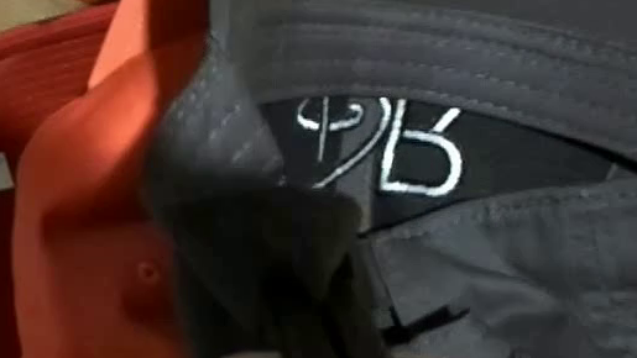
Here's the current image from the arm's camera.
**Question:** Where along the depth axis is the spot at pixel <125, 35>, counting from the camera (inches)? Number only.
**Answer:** 13.0

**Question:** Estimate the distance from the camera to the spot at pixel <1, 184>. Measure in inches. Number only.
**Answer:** 13.9

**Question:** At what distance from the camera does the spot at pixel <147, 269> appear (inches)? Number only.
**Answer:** 11.0

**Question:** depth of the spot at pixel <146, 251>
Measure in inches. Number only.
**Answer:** 11.1

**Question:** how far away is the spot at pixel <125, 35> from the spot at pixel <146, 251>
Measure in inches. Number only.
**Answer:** 3.6

